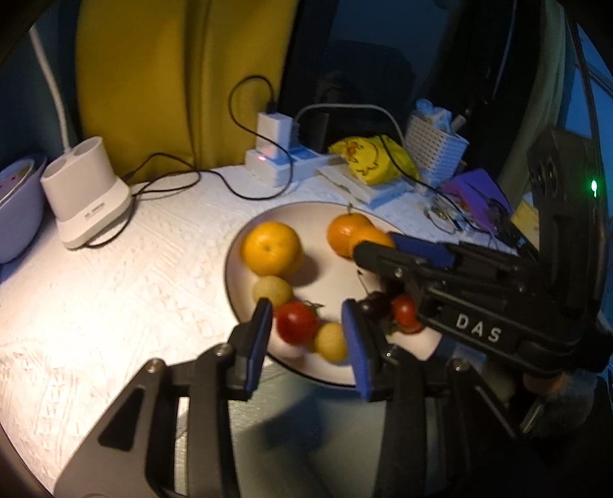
In this image, the depth of the red tomato at [297, 321] is roughly 13 centimeters.
Between the yellow-green fruit at [331, 340] and the surface at [174, 277], the more distant from the lens is the surface at [174, 277].
The camera sees the surface at [346, 179] at a depth of 31 centimeters.
Of the two, the surface at [129, 201] and the surface at [470, 377], the farther is the surface at [129, 201].
The depth at the surface at [277, 185] is 29 centimeters.
From the viewpoint of this photo, the surface at [335, 81] is 36 centimeters away.
The estimated distance from the surface at [174, 277] to the red tomato at [297, 321] is 11 centimeters.
The camera is separated from the surface at [279, 190] by 29 centimeters.
